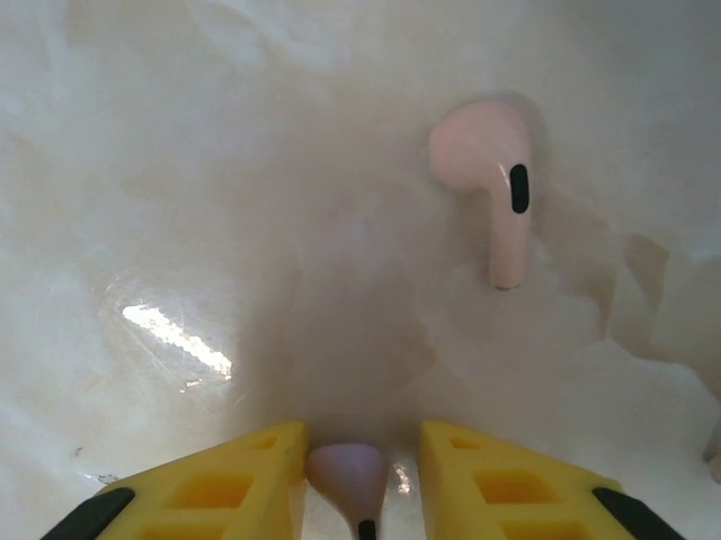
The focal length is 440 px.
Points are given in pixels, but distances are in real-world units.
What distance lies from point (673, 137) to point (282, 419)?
9.2cm

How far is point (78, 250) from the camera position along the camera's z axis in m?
0.086

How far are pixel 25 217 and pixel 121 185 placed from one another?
0.068 ft

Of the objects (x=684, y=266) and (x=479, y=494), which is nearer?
(x=479, y=494)

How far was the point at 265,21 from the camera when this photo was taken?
77mm

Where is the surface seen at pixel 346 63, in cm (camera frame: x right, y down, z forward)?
(-0.3, -3.8, 7.8)

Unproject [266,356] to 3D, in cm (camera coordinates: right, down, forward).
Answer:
(-1.9, 1.6, 9.0)

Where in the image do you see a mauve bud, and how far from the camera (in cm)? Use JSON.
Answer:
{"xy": [347, 467], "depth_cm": 8.7}

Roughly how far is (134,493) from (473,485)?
0.162ft

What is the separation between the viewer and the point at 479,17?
7.6cm

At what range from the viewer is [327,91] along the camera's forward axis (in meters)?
0.079

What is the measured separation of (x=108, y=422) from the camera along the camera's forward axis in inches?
3.68

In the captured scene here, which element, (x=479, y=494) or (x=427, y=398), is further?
(x=427, y=398)

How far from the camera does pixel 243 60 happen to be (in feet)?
0.258

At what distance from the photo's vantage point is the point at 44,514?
0.323ft

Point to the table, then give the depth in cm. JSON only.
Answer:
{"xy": [169, 169], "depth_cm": 8.3}

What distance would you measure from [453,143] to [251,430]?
0.229 ft

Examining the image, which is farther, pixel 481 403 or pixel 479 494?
pixel 481 403

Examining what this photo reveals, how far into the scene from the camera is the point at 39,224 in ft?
0.280
